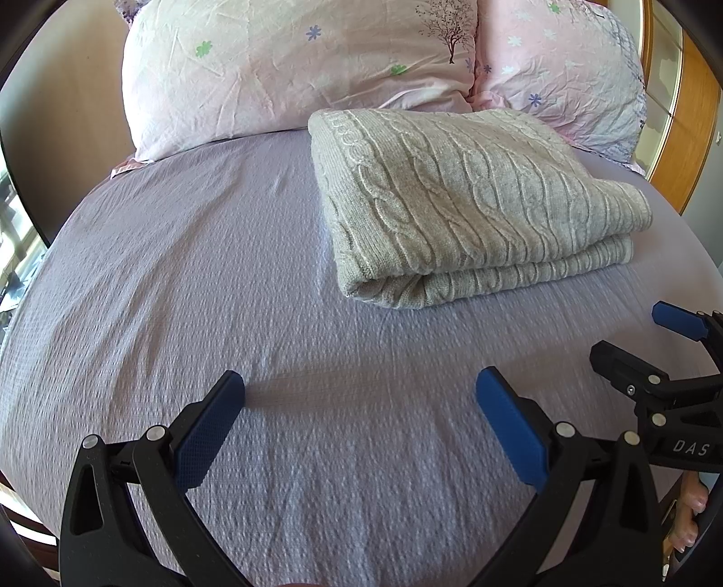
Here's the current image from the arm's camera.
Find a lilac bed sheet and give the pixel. (181, 289)
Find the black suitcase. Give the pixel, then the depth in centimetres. Not in frame
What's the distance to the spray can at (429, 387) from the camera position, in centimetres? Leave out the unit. Not in view
